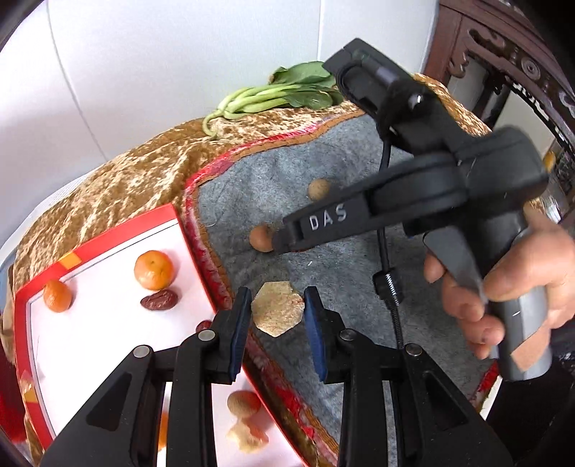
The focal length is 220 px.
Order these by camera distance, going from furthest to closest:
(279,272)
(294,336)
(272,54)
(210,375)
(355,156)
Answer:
1. (272,54)
2. (355,156)
3. (279,272)
4. (294,336)
5. (210,375)

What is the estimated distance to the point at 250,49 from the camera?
0.795ft

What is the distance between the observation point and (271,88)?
284 mm

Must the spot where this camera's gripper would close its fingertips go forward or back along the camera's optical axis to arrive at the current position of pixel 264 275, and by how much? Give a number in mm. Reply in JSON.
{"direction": "forward", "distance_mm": 48}

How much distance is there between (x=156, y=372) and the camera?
0.06m

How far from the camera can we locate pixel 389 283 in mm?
110

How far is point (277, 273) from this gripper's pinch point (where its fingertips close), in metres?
0.05

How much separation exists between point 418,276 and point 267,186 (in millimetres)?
166

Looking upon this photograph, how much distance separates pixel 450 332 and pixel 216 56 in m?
0.43

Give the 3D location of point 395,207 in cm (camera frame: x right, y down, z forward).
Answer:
(4.3, -1.0, 7.1)

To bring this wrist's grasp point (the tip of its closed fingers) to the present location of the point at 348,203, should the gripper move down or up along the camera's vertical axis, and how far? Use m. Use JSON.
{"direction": "up", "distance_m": 0.047}

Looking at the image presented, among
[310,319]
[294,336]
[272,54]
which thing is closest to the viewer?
[310,319]

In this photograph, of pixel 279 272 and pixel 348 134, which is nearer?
pixel 279 272

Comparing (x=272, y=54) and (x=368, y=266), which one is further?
(x=272, y=54)

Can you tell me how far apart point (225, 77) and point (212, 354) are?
1.137 feet

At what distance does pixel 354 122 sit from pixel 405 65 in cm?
39.1

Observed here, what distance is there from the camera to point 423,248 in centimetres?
17.9

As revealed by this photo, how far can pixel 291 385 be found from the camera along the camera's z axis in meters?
0.12

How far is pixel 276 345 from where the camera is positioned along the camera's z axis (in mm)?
145

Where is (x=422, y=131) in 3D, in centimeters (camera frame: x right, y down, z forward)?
(5.9, -4.2, 6.8)

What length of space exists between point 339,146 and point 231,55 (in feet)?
0.69

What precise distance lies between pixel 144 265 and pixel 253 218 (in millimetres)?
103

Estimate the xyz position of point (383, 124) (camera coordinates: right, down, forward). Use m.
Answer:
(0.047, -0.049, 0.081)

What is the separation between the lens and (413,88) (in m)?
0.06

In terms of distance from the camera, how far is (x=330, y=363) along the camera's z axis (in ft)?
0.22

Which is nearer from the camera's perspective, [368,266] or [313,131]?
[368,266]

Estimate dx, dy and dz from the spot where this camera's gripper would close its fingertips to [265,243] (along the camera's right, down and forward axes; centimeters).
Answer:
(-0.9, -2.8, 5.0)
